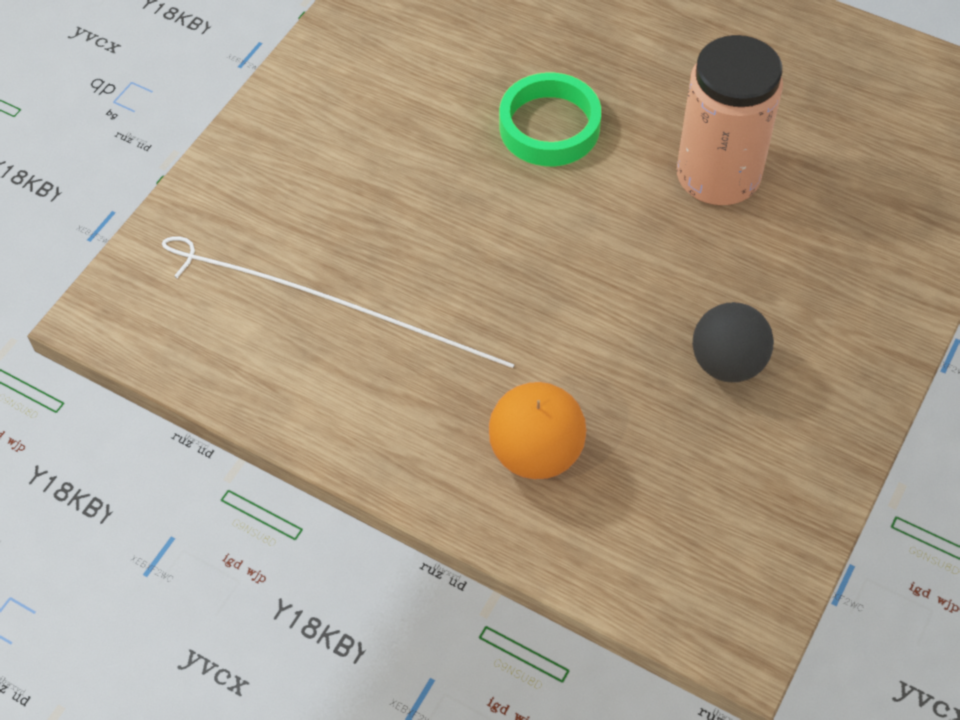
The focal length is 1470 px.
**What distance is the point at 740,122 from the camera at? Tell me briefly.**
The depth at the point at 740,122 is 1.23m.

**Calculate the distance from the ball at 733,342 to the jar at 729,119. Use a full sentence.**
Between the ball at 733,342 and the jar at 729,119, the distance is 0.19m.

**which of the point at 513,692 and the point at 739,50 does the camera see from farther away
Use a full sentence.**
Of the point at 513,692 and the point at 739,50, the more distant from the viewpoint is the point at 513,692.

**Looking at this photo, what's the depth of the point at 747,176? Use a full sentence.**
Relative to the camera, the point at 747,176 sits at a depth of 1.30m.

